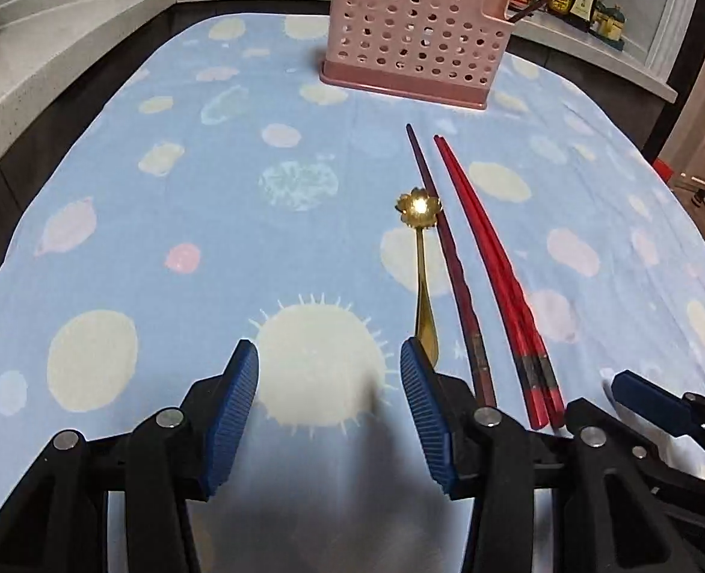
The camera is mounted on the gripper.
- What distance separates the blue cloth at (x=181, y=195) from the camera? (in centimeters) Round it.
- 20 centimetres
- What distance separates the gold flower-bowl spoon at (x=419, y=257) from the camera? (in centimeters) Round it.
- 21 centimetres
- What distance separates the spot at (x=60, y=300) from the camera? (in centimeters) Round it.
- 15 centimetres
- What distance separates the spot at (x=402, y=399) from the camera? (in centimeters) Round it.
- 16 centimetres
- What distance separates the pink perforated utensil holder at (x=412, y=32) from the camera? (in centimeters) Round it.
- 28 centimetres
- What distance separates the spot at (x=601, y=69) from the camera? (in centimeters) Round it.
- 64 centimetres
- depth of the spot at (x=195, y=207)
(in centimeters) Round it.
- 20 centimetres
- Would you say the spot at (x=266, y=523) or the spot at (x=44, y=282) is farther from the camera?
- the spot at (x=44, y=282)
